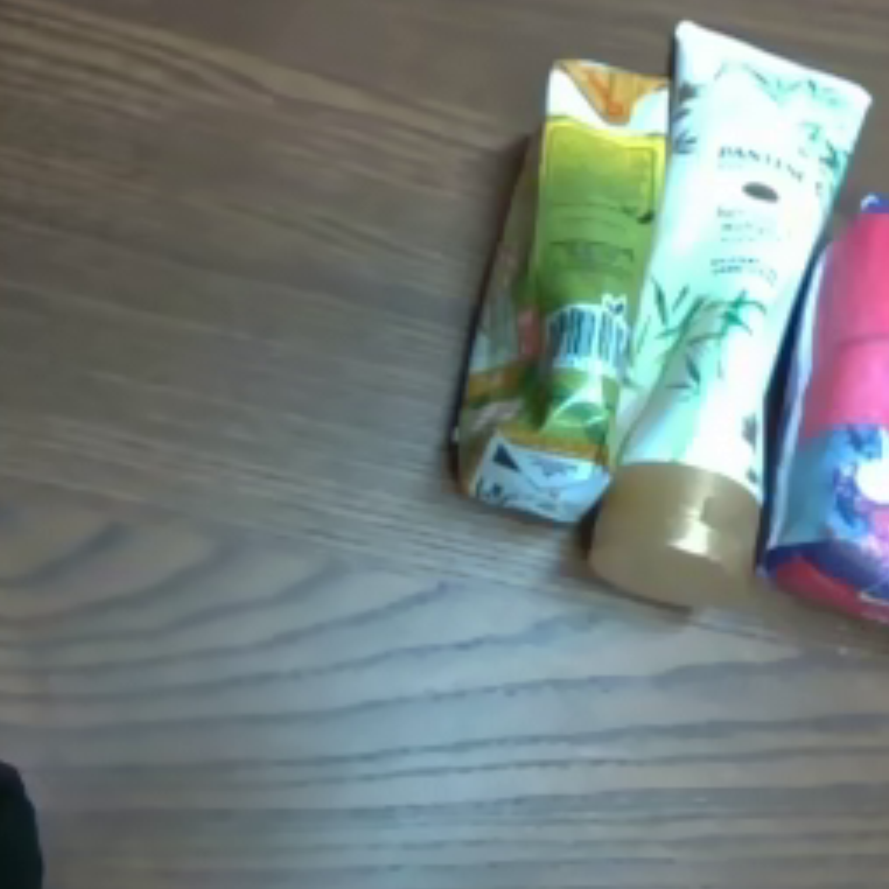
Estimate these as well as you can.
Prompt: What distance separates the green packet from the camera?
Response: About 0.311 m.

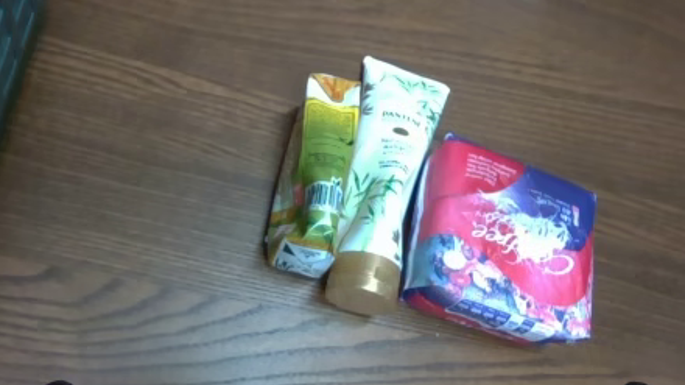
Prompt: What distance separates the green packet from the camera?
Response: About 0.310 m.

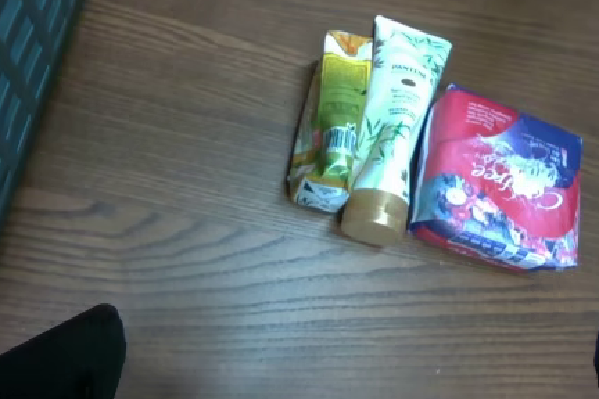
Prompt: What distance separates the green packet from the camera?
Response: About 0.313 m.

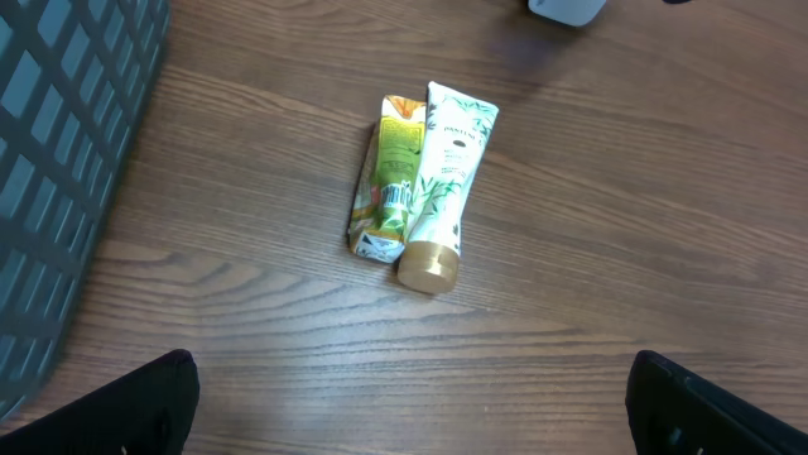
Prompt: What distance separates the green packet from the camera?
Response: About 0.311 m.

